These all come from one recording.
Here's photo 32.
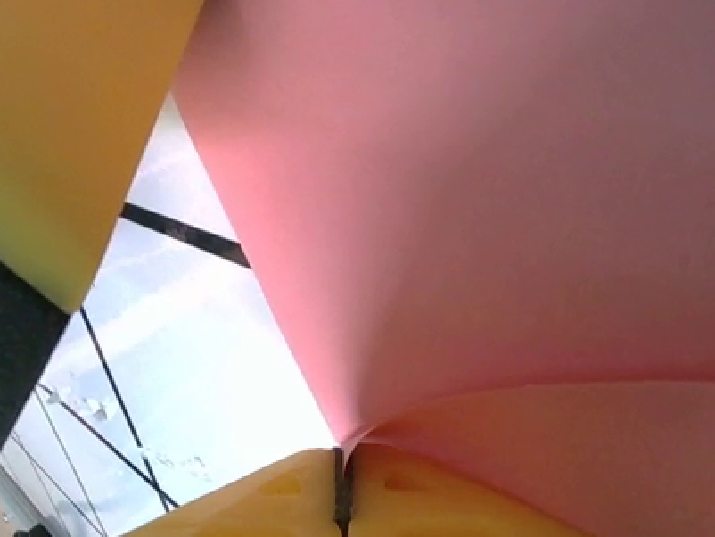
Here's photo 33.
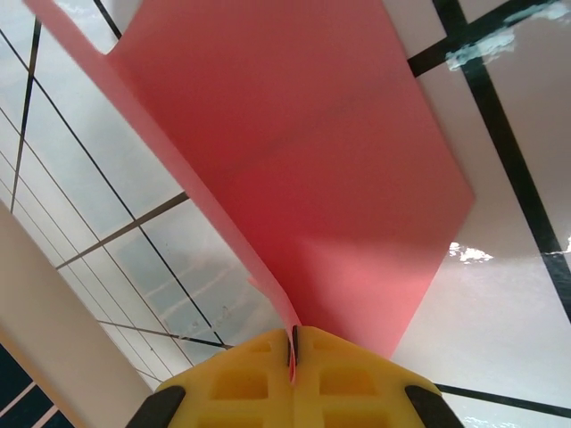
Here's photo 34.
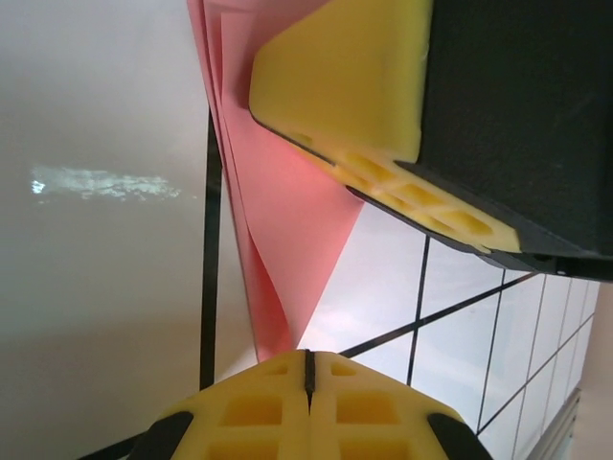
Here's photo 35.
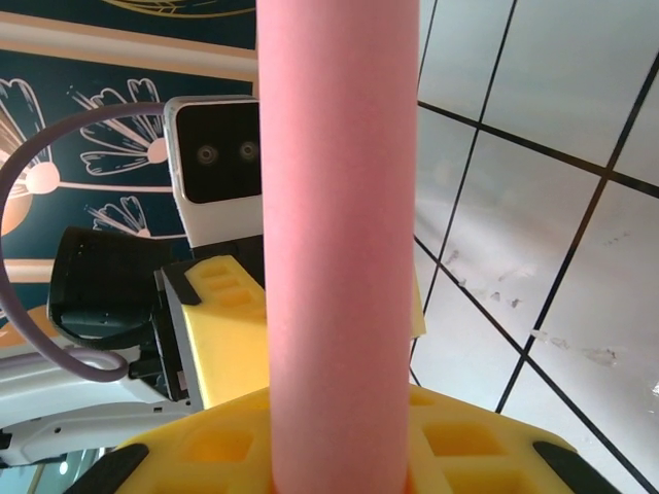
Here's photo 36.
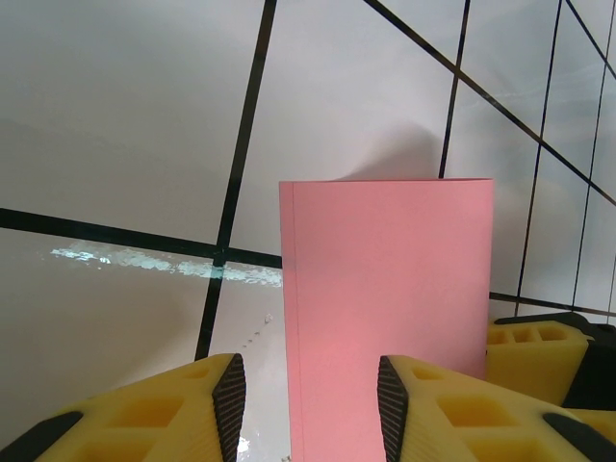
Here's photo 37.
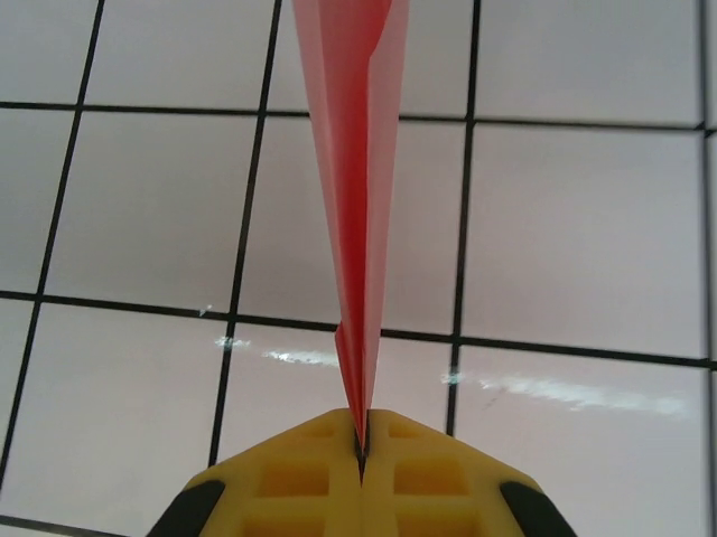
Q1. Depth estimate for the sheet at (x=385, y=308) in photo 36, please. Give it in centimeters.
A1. 15

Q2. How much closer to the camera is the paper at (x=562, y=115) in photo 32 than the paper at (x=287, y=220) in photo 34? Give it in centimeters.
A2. 5

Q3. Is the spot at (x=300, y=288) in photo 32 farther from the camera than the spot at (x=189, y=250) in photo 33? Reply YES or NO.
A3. NO

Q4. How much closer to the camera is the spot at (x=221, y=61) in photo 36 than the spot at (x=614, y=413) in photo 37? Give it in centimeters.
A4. 7

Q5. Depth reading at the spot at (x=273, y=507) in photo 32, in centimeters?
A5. 7

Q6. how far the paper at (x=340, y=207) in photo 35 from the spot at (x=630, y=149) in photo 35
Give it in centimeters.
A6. 17

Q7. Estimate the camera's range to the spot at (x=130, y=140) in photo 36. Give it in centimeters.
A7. 9

